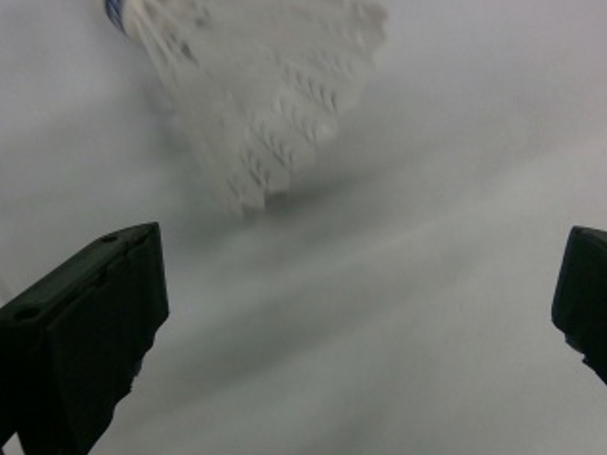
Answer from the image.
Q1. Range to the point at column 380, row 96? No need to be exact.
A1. About 0.14 m

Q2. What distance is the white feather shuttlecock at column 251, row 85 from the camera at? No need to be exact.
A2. About 0.14 m

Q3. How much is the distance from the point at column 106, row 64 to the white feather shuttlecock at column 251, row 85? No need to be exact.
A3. About 0.05 m

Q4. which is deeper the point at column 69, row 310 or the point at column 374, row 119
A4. The point at column 374, row 119

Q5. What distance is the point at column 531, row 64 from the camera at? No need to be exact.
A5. About 0.14 m

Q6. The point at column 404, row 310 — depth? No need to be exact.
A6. About 0.15 m

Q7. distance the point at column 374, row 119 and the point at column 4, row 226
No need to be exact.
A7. About 0.13 m

